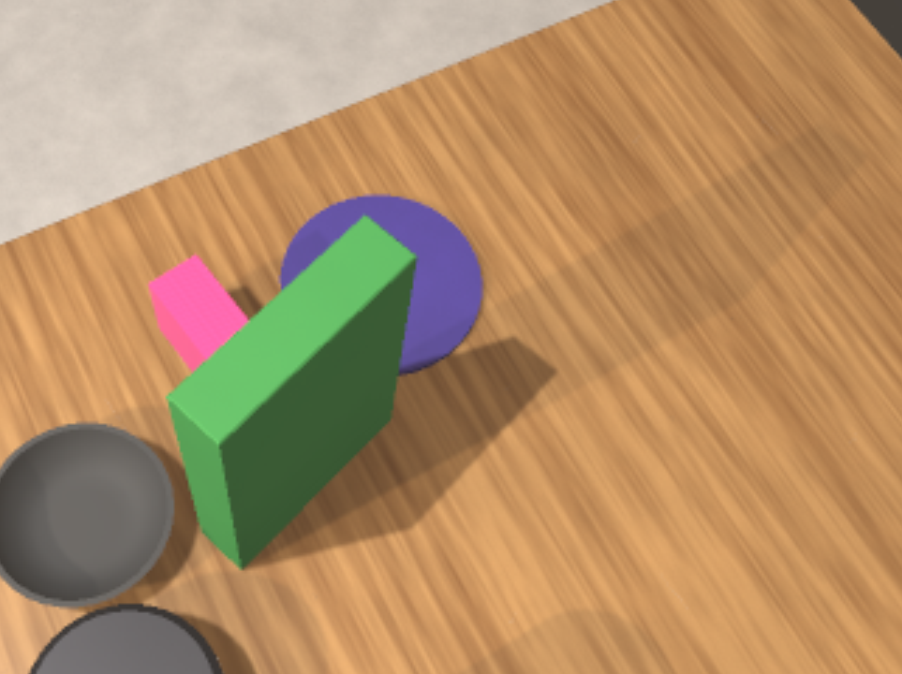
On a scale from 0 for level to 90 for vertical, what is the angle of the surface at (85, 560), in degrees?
3
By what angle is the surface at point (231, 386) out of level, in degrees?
0
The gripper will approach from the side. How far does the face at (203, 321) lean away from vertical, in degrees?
89
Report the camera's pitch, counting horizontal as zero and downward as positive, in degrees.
64
